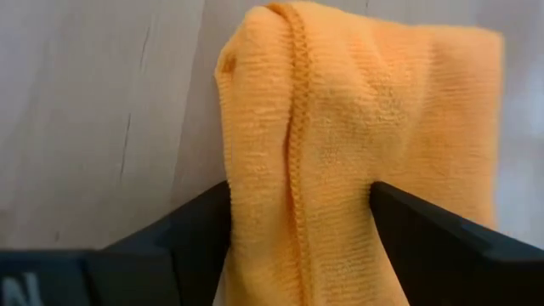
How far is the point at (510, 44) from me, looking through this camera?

Roughly 12.6 cm

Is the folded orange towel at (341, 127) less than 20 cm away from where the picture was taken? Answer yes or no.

Yes

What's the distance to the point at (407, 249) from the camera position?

Roughly 8.0 cm

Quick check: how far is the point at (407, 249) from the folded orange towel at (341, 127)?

Roughly 4.4 cm

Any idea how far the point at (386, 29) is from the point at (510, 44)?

Roughly 6.8 cm

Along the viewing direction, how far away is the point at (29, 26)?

Roughly 8.0 cm

